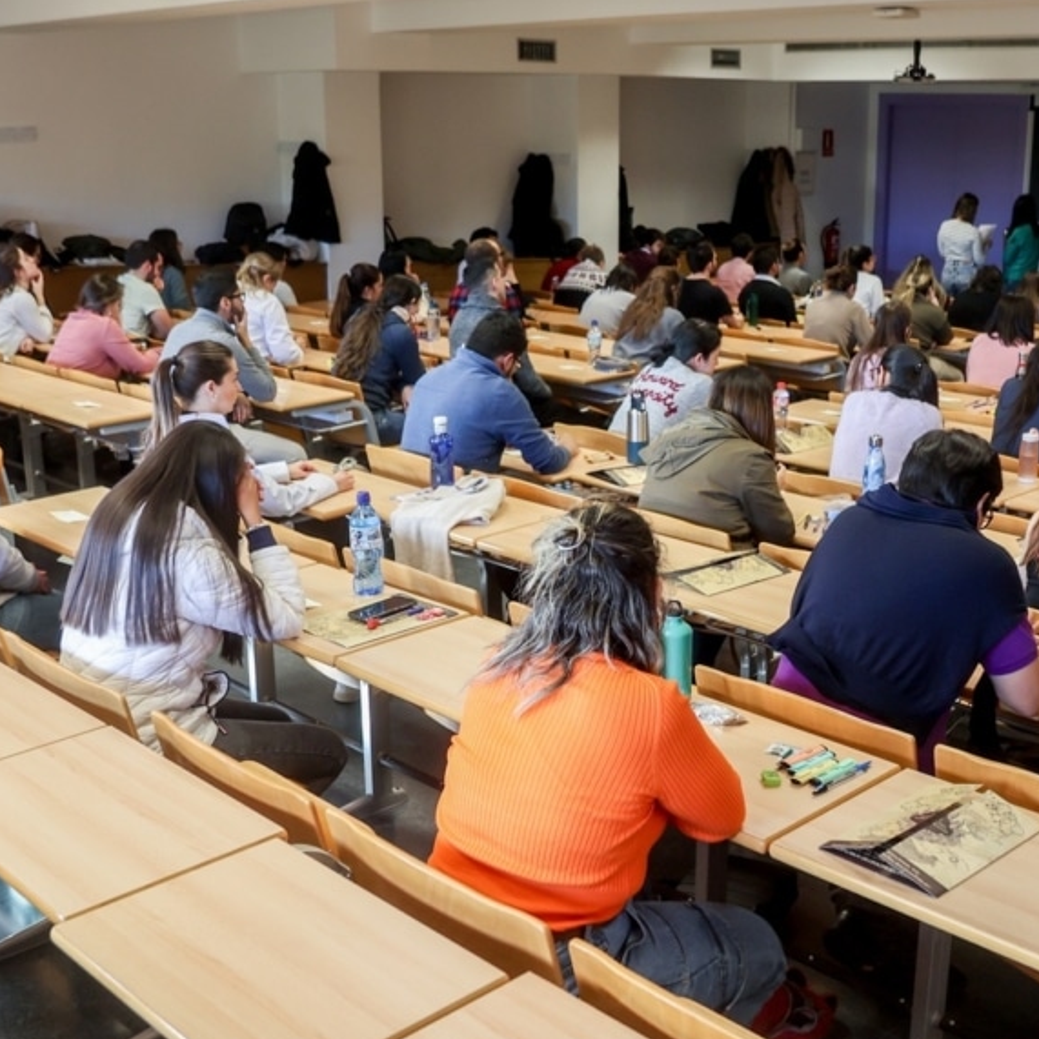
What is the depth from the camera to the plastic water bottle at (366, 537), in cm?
439.8
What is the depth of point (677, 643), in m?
3.57
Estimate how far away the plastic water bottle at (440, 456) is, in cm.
560.2
